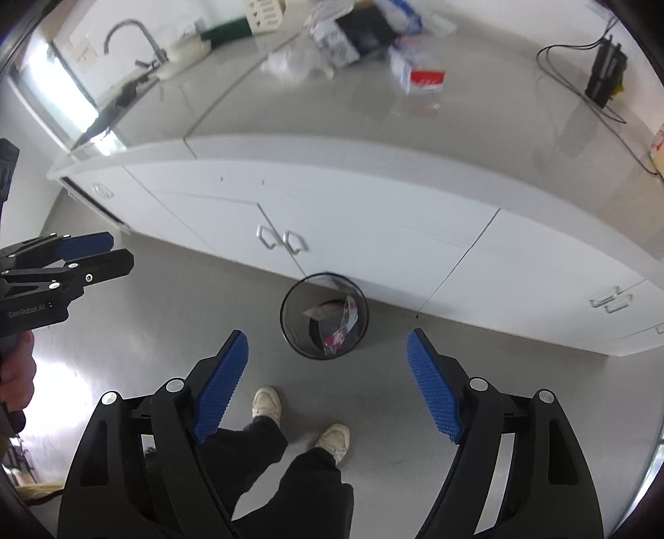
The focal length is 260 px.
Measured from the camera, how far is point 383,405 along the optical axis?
0.819m

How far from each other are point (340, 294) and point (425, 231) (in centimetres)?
60.7

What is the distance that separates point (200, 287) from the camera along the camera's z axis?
1088 mm

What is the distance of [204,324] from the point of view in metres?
1.019

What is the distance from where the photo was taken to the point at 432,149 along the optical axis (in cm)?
21.4

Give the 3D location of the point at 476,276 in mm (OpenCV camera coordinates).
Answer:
(296, 12, 461)

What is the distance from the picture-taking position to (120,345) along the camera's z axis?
103.2 centimetres

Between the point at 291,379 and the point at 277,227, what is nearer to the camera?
the point at 277,227

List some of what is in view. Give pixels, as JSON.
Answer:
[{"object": "black mesh trash bin", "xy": [290, 327]}, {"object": "crumpled clear bag", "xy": [290, 64]}]

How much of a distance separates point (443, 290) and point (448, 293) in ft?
0.076

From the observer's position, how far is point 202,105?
12.53 inches

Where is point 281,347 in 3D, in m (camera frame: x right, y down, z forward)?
(-0.195, 0.297, 0.946)

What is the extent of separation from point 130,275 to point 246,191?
1.305 metres

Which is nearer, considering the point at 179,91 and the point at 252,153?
the point at 252,153

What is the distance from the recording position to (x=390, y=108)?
0.799ft

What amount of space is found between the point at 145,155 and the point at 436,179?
47.9 cm

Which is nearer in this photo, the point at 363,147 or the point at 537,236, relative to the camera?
the point at 363,147

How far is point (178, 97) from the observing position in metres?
0.367
